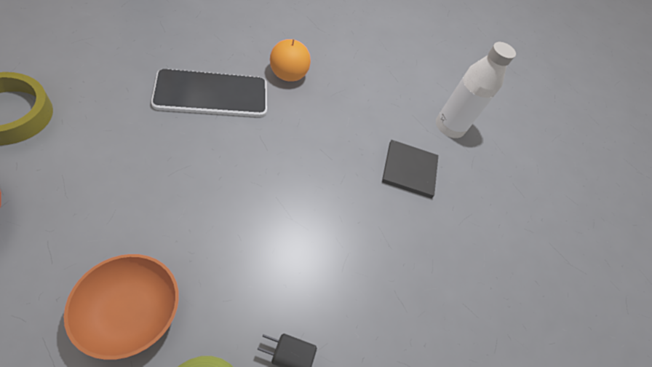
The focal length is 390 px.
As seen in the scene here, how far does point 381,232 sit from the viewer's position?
0.486 metres

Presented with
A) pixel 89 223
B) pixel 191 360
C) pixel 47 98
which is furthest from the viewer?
pixel 47 98

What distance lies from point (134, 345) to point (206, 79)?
0.355 m

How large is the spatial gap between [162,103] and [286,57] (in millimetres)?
180

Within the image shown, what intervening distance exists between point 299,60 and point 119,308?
38.2cm

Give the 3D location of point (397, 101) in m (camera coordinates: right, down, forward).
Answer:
(0.115, -0.131, 0.619)

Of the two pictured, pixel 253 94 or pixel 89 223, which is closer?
pixel 89 223

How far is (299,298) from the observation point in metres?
0.422

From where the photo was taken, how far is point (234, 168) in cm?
49.3

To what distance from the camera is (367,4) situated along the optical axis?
748 mm

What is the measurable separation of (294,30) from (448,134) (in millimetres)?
313

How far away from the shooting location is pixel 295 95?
1.907 feet

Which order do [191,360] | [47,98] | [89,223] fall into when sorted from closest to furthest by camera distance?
[191,360] < [89,223] < [47,98]

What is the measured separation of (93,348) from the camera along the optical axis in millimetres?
345

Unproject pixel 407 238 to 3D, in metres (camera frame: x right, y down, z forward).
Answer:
(0.103, 0.069, 0.489)

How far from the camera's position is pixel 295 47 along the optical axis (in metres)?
0.554

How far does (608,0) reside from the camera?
96.9cm

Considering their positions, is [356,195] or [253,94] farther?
[253,94]

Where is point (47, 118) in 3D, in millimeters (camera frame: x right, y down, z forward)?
(-338, -79, 471)

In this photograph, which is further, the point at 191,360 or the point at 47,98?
the point at 47,98

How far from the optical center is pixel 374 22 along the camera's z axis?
2.361 ft

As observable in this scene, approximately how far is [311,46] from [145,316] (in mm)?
473

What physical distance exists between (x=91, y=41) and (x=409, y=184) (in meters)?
0.497
